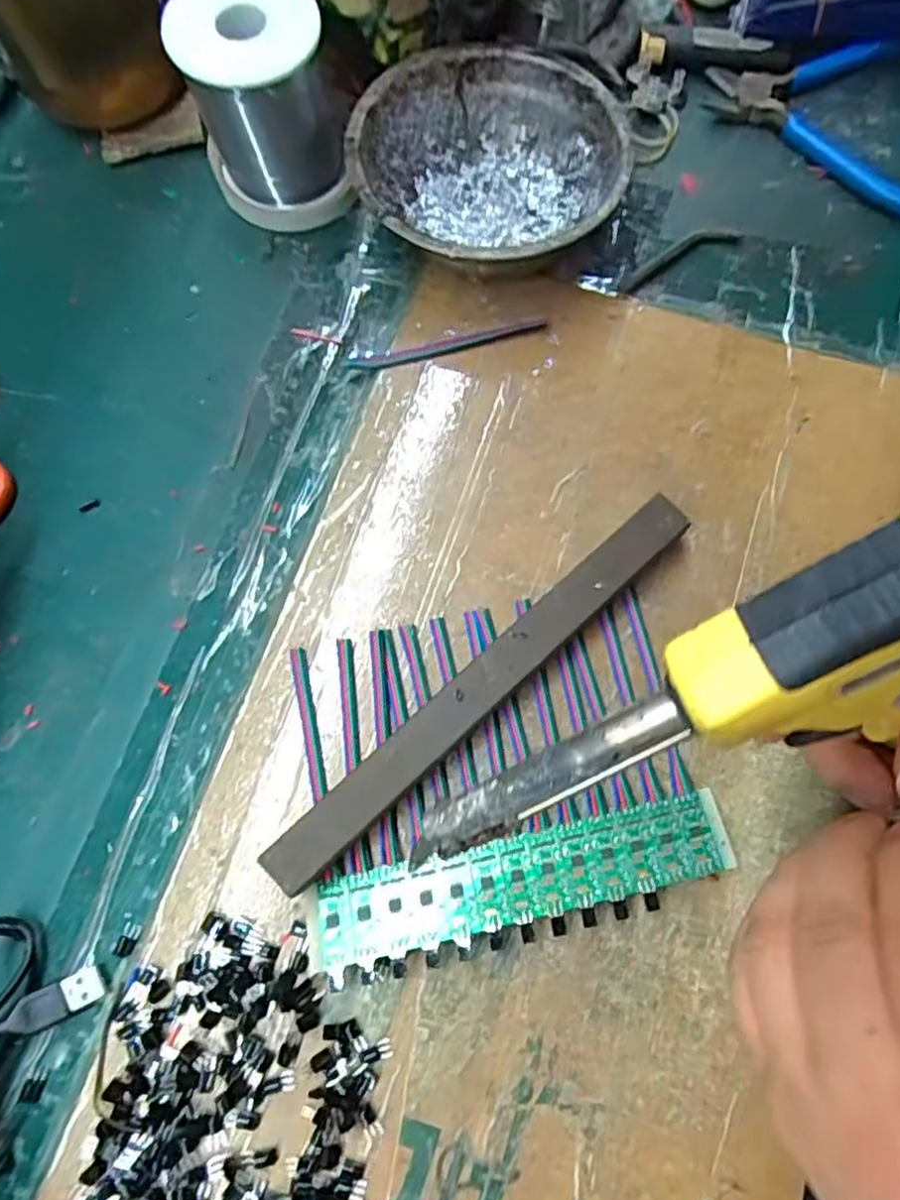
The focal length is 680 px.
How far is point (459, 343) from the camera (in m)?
0.32
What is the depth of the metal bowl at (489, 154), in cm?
32.4
